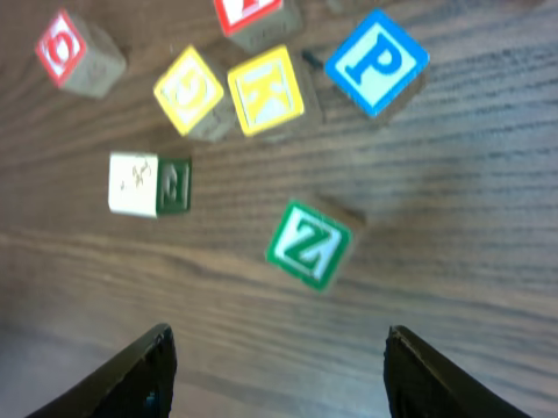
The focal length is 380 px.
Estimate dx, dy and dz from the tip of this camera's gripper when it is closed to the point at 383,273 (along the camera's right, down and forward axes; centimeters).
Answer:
(4.9, -0.4, 8.1)

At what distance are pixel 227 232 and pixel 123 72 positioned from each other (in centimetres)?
11.7

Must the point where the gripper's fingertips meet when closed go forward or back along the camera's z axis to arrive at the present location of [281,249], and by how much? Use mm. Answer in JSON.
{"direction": "forward", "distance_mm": 66}

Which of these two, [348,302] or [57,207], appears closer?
[348,302]

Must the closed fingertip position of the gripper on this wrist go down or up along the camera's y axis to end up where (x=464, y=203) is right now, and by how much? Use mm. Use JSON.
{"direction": "up", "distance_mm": 37}

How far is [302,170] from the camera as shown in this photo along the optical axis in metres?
0.187

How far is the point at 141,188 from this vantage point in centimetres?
18.7

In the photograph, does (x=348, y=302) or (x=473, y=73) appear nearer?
(x=473, y=73)

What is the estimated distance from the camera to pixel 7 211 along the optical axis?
0.273m

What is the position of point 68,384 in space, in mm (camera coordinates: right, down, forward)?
(-147, 123, 260)

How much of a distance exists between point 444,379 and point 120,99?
0.743 feet

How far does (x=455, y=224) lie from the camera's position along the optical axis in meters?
0.163

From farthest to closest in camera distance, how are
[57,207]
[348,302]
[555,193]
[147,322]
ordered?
[57,207] → [147,322] → [348,302] → [555,193]

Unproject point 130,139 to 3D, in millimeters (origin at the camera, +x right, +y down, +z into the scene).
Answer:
(-89, -42, 226)

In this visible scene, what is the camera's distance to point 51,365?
26.5 cm

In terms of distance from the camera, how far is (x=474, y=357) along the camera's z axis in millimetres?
163

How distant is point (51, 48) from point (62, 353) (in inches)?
7.84

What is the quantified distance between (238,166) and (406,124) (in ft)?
0.282

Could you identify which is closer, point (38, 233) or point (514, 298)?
point (514, 298)

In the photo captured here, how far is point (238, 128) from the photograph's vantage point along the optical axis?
199 mm

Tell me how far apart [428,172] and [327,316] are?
84 mm

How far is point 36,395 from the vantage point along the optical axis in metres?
0.273

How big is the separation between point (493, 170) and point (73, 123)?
0.242 meters

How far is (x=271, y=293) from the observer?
0.649 ft

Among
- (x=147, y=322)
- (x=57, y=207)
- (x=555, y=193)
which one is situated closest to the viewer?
(x=555, y=193)

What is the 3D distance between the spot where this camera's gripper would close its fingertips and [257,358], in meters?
0.118

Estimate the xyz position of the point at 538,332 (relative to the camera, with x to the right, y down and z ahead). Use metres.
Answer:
(0.106, 0.051, 0.153)
